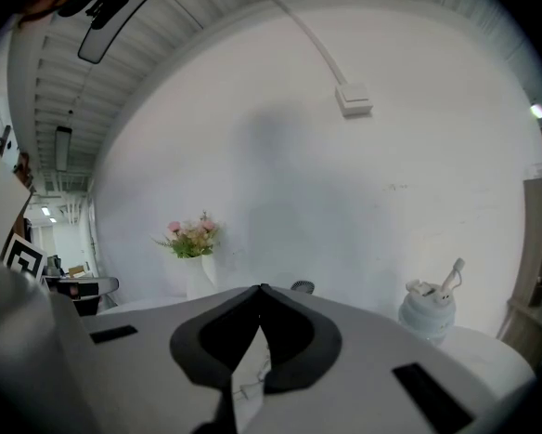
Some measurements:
Q1. Which has the larger depth value, the spot at pixel 381,288 or the spot at pixel 179,209?
A1. spot at pixel 179,209

Q2. What's the z-distance of the spot at pixel 298,222 from the camera in cm? Number only.
A2. 38.8

Q3. Find the depth of the spot at pixel 344,143. Report lengths in cm. Number only.
A3. 33.4

